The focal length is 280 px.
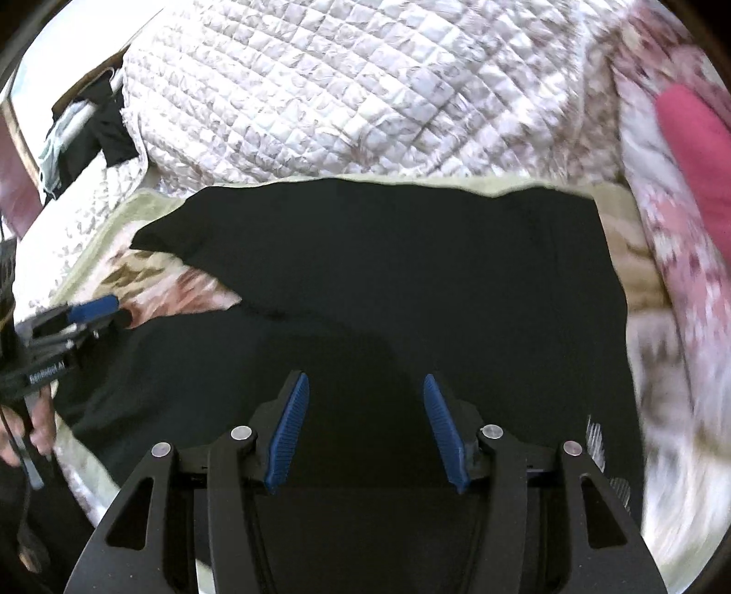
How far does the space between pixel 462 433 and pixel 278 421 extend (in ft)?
0.191

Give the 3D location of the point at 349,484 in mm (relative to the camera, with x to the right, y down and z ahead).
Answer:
(-9, 109, 139)

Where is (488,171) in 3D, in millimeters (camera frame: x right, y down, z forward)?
(164, -169, 327)

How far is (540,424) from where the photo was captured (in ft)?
0.389

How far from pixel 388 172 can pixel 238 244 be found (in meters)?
0.228

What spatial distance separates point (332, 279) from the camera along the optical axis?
22.8cm

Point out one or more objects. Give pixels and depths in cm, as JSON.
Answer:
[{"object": "flat black pants", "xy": [389, 255], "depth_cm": 22.9}]

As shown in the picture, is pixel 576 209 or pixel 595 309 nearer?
pixel 595 309

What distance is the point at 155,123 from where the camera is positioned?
0.357m

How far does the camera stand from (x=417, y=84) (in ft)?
0.872

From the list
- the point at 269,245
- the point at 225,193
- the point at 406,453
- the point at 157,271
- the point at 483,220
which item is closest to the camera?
the point at 406,453

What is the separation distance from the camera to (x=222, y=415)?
0.573ft

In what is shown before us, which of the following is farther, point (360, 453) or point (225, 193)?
point (225, 193)

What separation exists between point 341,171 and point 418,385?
0.331m

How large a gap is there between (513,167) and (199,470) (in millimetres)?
427

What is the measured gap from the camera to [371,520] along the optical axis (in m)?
0.125

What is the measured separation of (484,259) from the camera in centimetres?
20.6

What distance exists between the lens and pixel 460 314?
184 mm
